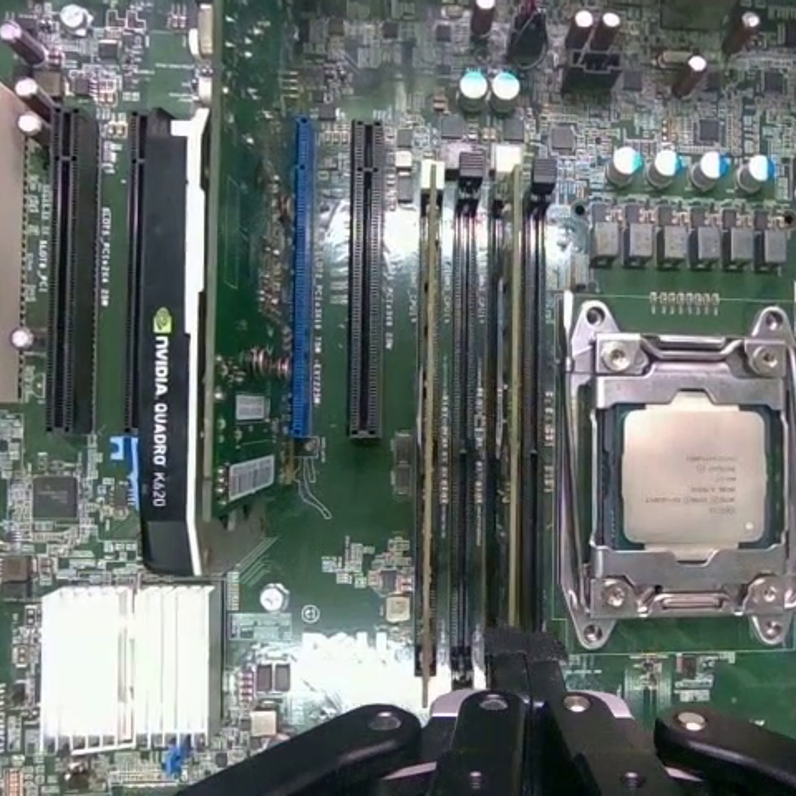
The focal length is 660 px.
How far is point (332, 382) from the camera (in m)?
0.191
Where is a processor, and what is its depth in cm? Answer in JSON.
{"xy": [694, 473], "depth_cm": 19.1}
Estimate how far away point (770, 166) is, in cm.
19.4
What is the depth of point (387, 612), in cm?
19.1
